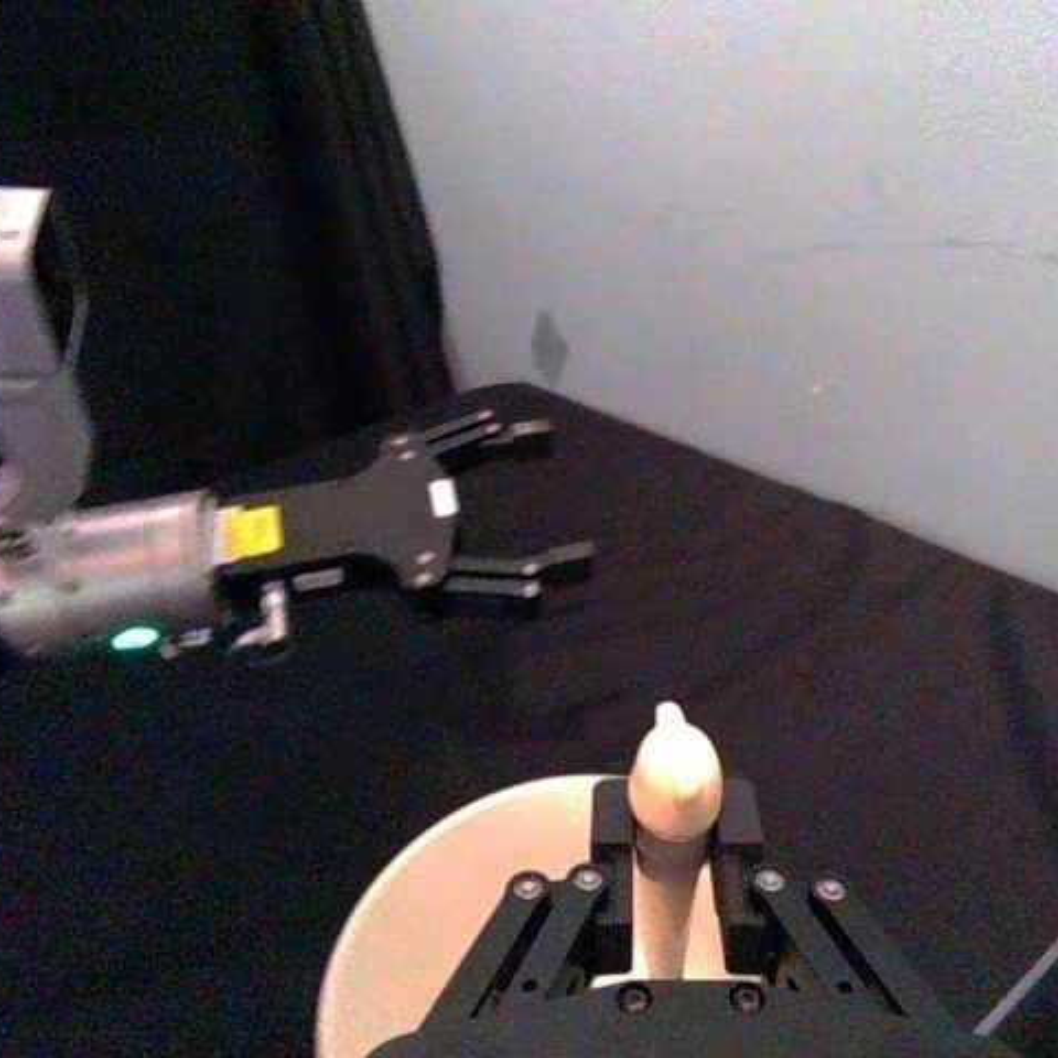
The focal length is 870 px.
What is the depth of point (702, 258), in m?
0.60
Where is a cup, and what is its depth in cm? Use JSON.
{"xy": [400, 929], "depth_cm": 27.5}
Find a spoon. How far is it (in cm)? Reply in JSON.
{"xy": [675, 790], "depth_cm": 14.0}
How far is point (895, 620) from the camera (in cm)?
46.4
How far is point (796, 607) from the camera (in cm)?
48.7
